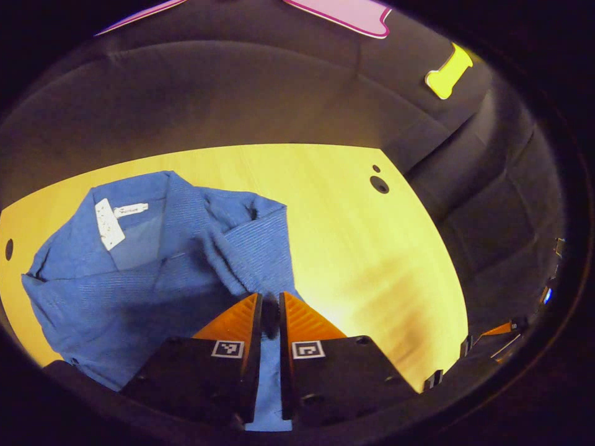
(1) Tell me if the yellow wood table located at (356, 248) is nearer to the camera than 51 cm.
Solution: Yes
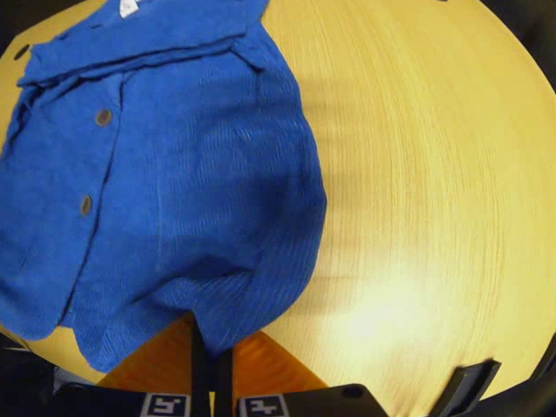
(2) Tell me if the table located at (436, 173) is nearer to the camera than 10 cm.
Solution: No
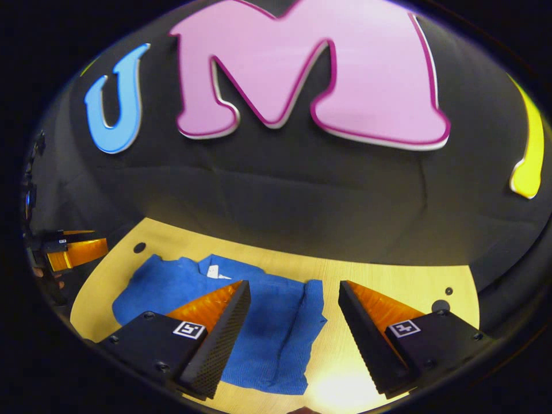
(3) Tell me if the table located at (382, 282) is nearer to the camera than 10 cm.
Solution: No
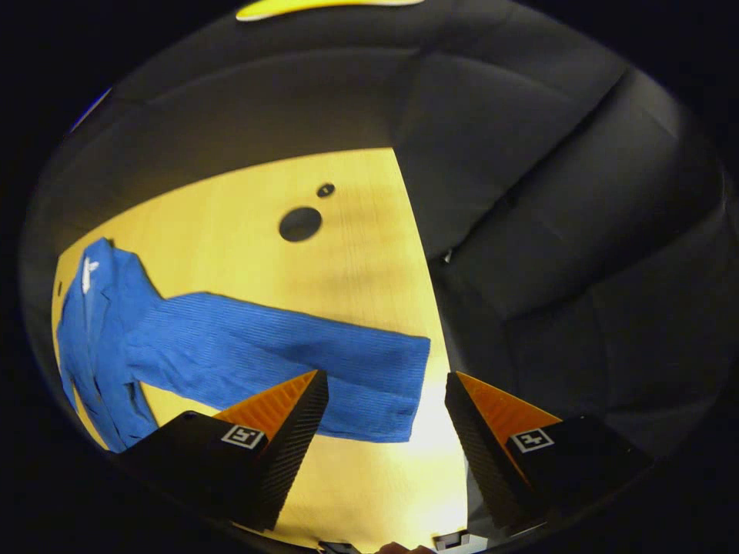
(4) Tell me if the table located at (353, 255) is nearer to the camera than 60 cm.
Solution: Yes
